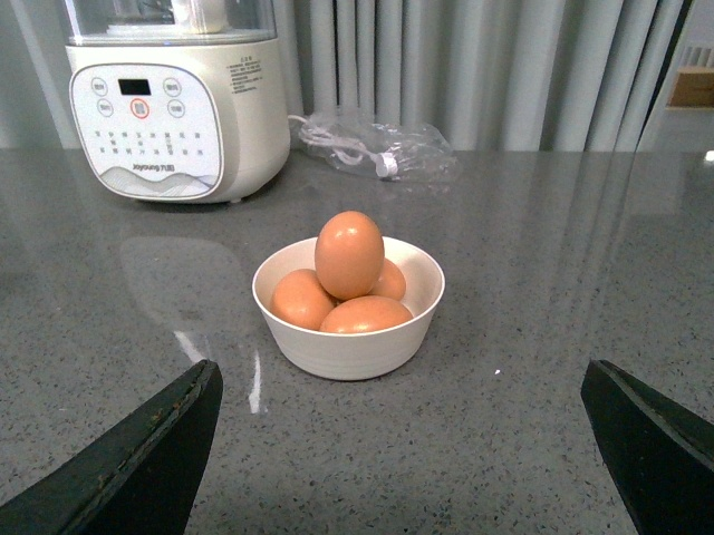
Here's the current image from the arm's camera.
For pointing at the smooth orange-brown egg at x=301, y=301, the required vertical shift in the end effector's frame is down.
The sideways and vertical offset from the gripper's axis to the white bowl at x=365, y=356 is 0.5 centimeters to the left and 9.2 centimeters down.
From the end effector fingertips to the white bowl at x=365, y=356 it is 14.5 centimeters.
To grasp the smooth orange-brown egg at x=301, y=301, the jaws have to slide left.
